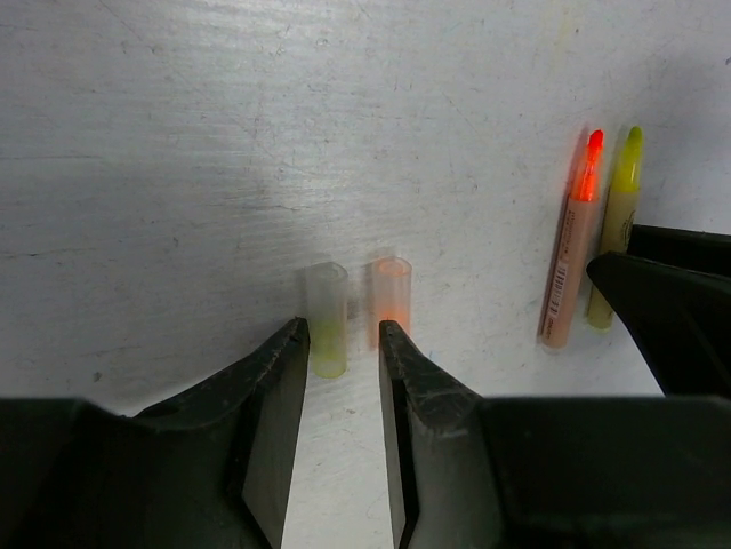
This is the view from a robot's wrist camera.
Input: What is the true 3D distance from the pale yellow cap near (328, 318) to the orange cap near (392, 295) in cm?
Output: Around 2.3 centimeters.
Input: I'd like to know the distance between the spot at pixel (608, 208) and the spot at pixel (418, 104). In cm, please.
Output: They're about 11.1 centimeters apart.
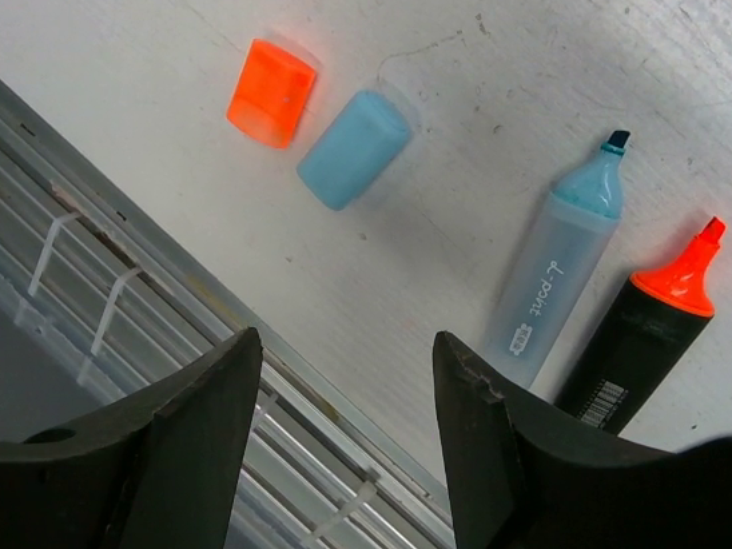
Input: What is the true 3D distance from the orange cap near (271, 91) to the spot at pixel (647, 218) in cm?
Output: Around 13.7 centimeters.
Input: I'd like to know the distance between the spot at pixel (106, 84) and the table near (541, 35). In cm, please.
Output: They're about 18.3 centimeters apart.
